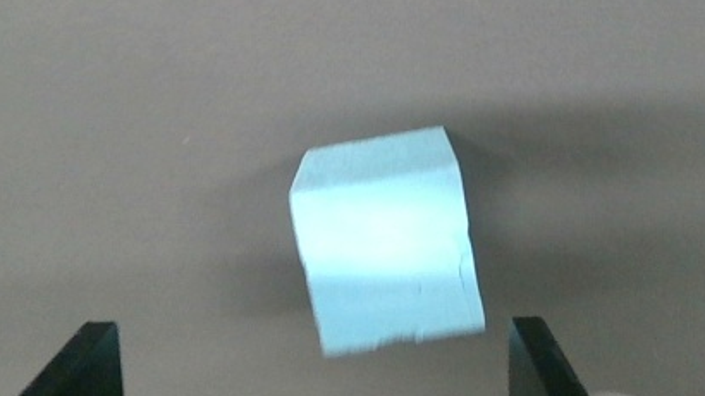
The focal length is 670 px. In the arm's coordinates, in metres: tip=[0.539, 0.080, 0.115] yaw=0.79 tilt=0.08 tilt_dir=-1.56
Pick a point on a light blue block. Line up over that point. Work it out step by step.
Light blue block: at (379, 202)
Spot straight below the gripper: (337, 273)
Error right in the picture ≈ 0.014 m
Error up in the picture ≈ 0.025 m
Picture right, in the arm's axes = (cos(yaw), sin(yaw)) = (cos(0.79), sin(0.79)) = (0.704, 0.710)
Picture up, in the arm's axes = (-sin(yaw), cos(yaw)) = (-0.710, 0.704)
Move = error right × picture right + error up × picture up = 0.014 × (0.704, 0.710) + 0.025 × (-0.710, 0.704) = (-0.008, 0.028) m
Goal = tip + move = (0.539, 0.080) + (-0.008, 0.028) = (0.531, 0.108) m
Length of the move = √((-0.008)² + 0.028²) = 0.029 m
Already lined up (within 0.02 m)? 0.029 ≥ 0.02, so no
